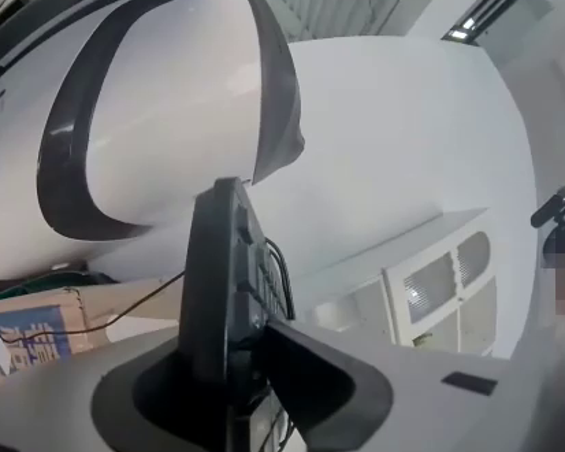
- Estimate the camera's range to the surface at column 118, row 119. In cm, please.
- It's roughly 20.0 cm from the lens.
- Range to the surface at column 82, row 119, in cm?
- 17.6 cm or so.
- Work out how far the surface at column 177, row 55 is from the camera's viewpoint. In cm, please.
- The depth is 20.4 cm.
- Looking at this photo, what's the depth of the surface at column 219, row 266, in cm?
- 8.6 cm from the camera.
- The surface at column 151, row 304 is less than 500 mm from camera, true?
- Yes.
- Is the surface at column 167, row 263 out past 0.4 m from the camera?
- Yes.
